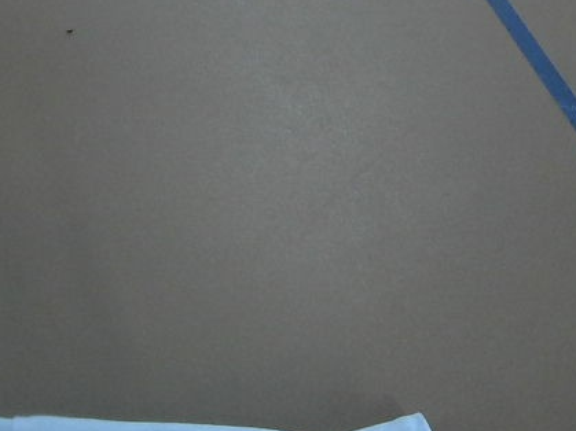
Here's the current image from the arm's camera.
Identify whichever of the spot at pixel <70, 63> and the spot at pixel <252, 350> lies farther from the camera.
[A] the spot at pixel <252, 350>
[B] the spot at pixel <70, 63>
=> [B] the spot at pixel <70, 63>
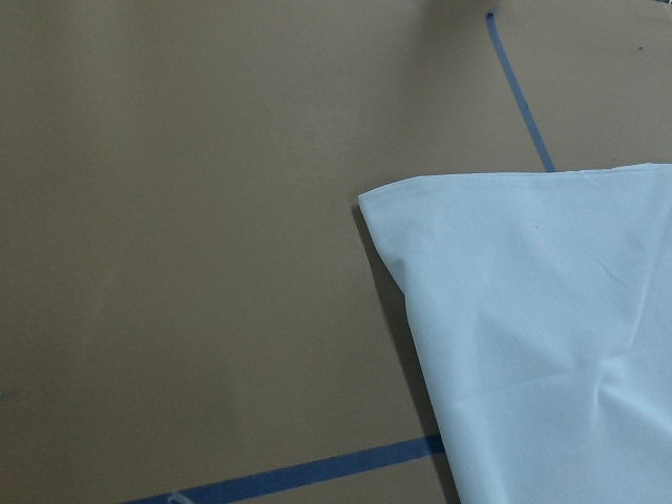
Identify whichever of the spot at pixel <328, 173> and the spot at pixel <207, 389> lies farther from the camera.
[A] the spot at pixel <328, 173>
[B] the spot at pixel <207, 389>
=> [A] the spot at pixel <328, 173>
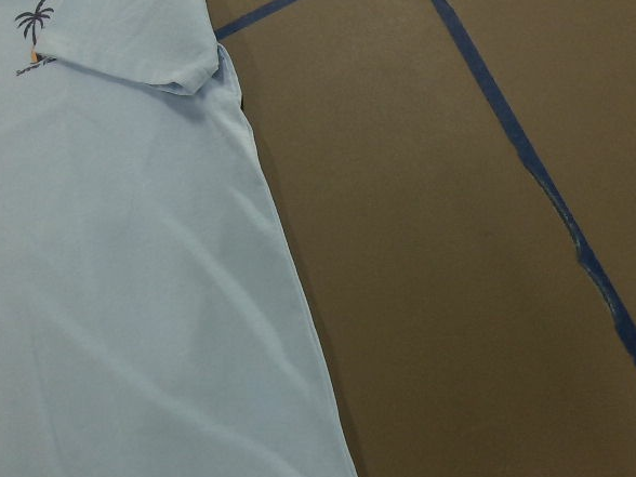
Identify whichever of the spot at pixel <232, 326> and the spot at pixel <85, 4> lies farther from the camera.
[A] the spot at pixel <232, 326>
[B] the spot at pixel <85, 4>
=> [B] the spot at pixel <85, 4>
